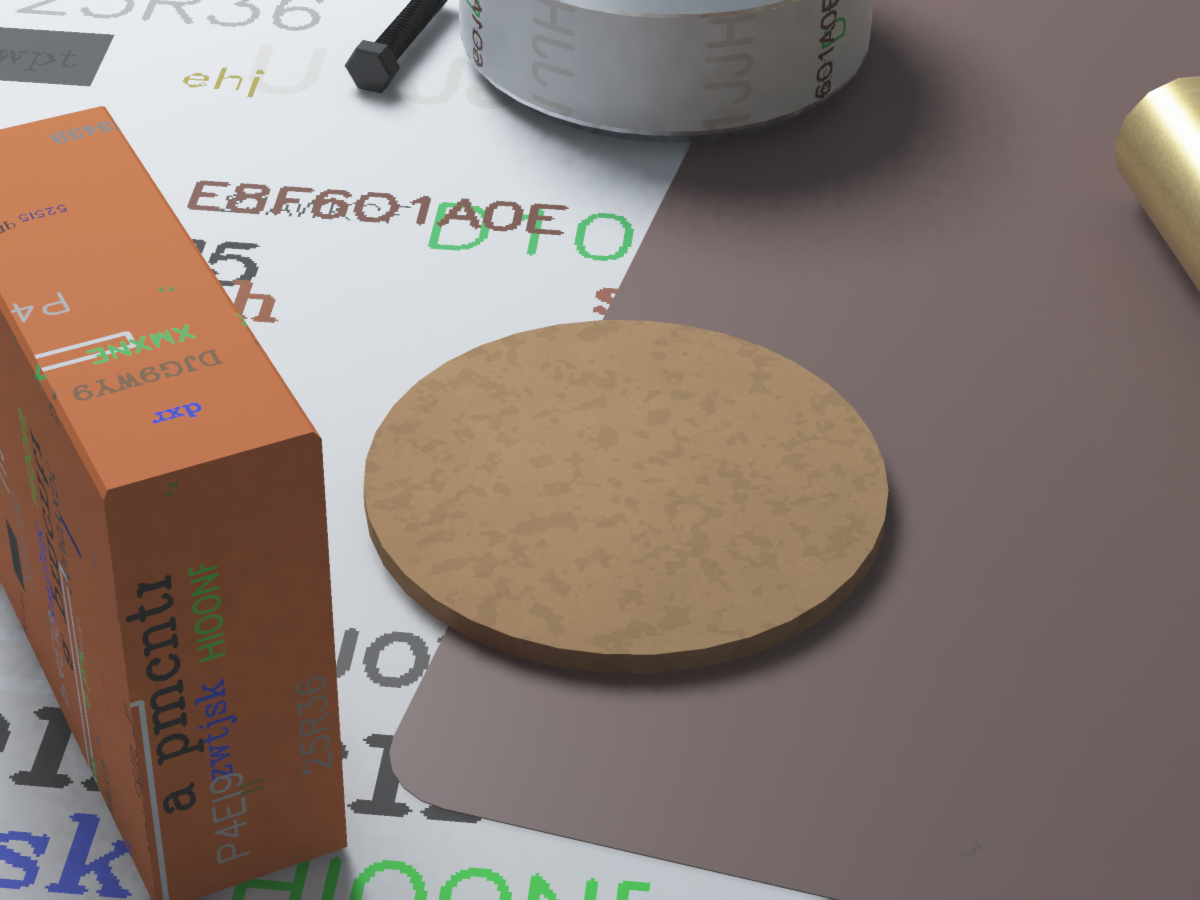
Which is further into the scene, the coaster at pixel (625, 496) or the bolt at pixel (389, 46)?
Answer: the bolt
Along the viewing direction, how far away is the surface at (212, 809)? A rough figure will do. Say it as you would aloud.
Answer: thirty-seven centimetres
Tell me if the surface at (1127, 502) is nearer to the camera than 100 centimetres. Return a boolean.
Answer: true
Along the optical axis, what's the offset from the surface at (70, 264) to the surface at (268, 135)? A rough figure will do. Say it as you would aloud.
Answer: seventeen centimetres
